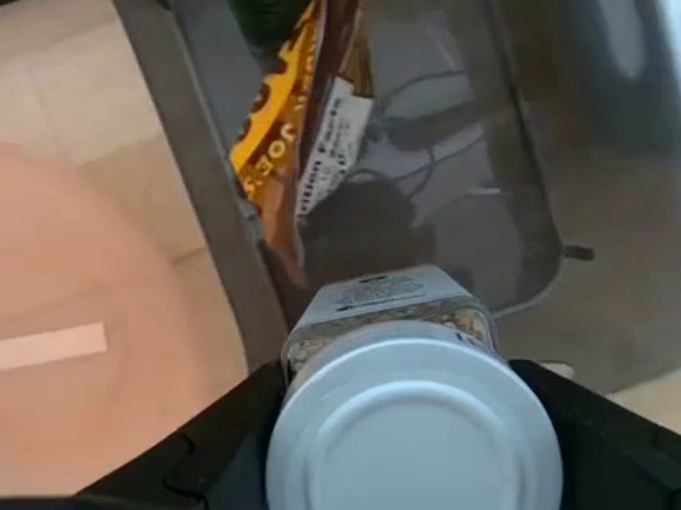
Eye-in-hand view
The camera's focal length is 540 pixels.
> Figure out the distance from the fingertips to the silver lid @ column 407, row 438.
roughly 3.6 cm
